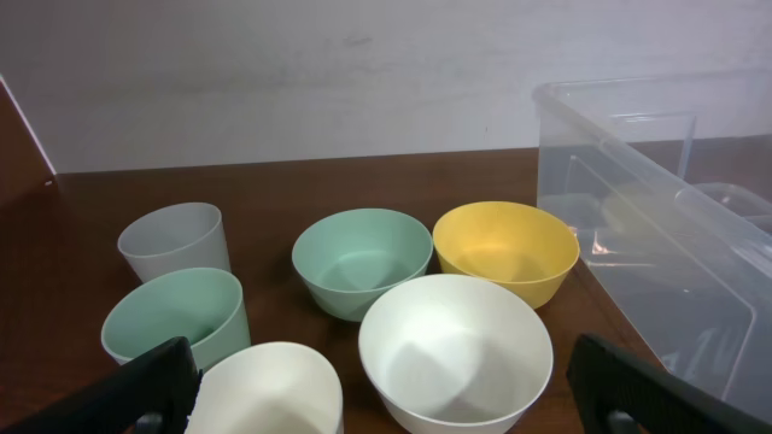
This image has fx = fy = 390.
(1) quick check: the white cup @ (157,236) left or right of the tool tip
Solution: left
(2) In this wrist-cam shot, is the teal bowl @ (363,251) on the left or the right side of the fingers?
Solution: left
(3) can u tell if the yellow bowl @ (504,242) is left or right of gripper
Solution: right
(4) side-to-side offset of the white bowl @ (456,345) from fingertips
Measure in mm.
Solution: right by 50mm
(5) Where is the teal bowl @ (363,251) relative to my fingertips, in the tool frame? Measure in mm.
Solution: left by 24mm, down by 131mm, forward by 267mm
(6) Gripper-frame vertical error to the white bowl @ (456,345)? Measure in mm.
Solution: down by 136mm
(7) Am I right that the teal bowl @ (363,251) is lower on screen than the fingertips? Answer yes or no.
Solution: no
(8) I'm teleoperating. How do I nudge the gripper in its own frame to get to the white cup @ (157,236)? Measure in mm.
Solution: left by 193mm, down by 86mm, forward by 215mm
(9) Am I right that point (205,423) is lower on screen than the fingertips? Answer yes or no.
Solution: yes
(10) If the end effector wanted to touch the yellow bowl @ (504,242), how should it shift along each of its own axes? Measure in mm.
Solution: right by 116mm, down by 121mm, forward by 268mm
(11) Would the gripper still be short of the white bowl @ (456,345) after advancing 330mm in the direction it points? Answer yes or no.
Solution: no
